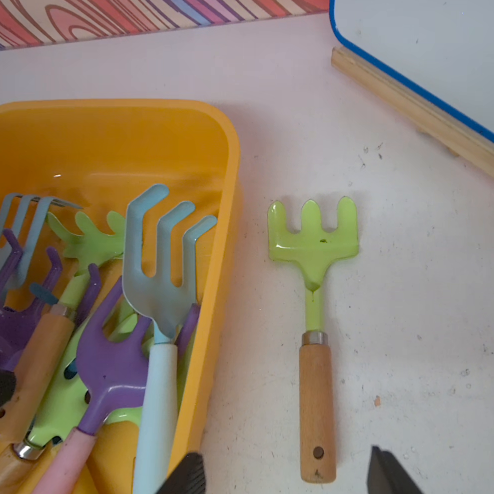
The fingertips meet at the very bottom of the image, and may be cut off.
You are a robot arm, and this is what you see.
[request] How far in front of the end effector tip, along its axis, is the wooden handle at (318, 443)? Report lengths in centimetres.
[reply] Approximately 8.2 cm.
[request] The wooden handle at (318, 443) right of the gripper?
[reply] Yes
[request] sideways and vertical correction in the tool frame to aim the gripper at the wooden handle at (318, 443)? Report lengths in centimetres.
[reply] 1.6 cm right, then 9.1 cm down.
